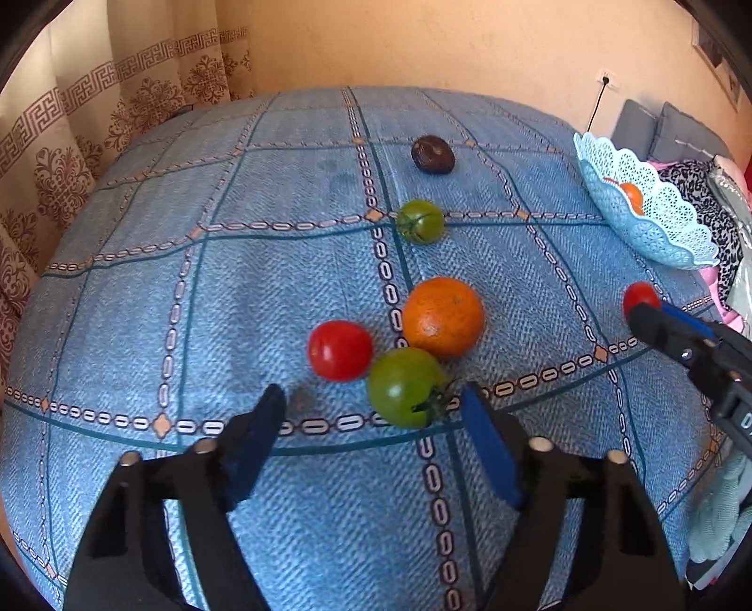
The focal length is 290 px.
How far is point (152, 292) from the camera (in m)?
0.148
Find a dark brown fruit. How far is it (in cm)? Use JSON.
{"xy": [432, 153], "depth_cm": 21.9}
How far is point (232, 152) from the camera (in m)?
0.242
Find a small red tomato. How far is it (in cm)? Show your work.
Location: (340, 348)
Edges: (308, 351), (372, 351)
Apparent span = 372 - 308 = 64 px
Physical span ≈ 2.8 cm
Depth = focal length * physical span / apparent span = 290 * 2.8 / 64 = 12.7 cm
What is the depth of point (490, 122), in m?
0.323
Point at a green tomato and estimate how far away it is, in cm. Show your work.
Location: (408, 380)
Edges: (367, 382), (443, 392)
Apparent span = sqrt((443 - 367)^2 + (392 - 382)^2) = 77 px
Physical span ≈ 3.0 cm
Depth = focal length * physical span / apparent span = 290 * 3.0 / 77 = 11.3 cm
